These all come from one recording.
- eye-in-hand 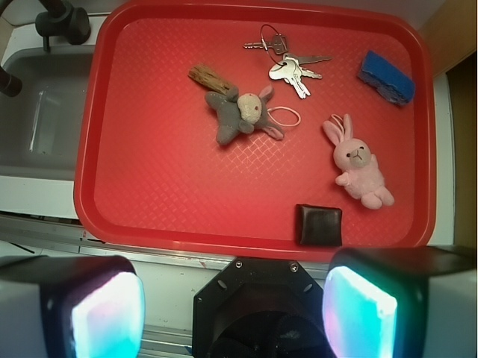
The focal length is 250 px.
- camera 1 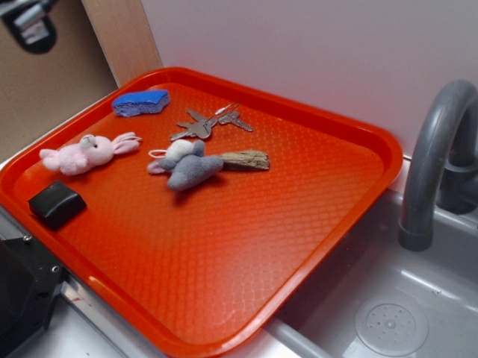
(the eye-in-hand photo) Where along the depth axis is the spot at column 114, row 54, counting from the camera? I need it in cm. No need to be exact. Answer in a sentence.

The camera depth at the spot at column 114, row 54 is 31 cm.

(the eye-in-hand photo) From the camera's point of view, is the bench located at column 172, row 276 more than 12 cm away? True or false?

true

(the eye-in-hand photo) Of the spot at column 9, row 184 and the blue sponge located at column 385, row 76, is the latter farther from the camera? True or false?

false

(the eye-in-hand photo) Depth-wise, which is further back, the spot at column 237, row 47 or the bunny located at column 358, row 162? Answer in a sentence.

Between the spot at column 237, row 47 and the bunny located at column 358, row 162, the greater distance from the camera belongs to the spot at column 237, row 47.

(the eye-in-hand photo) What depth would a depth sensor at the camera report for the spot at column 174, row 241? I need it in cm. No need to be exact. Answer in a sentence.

The distance from the camera to the spot at column 174, row 241 is 28 cm.

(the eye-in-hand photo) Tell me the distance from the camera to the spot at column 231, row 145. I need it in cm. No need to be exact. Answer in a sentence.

The distance between the lens and the spot at column 231, row 145 is 30 cm.

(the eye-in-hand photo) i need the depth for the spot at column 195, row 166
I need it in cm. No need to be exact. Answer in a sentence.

The estimated depth of the spot at column 195, row 166 from the camera is 30 cm.

